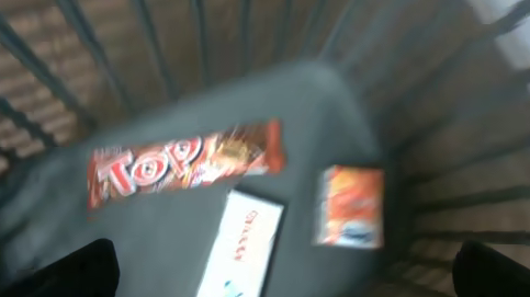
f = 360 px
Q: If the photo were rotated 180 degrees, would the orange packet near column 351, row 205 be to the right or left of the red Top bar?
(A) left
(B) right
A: A
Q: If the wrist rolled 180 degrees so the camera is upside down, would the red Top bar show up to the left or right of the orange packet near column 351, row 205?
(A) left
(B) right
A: B
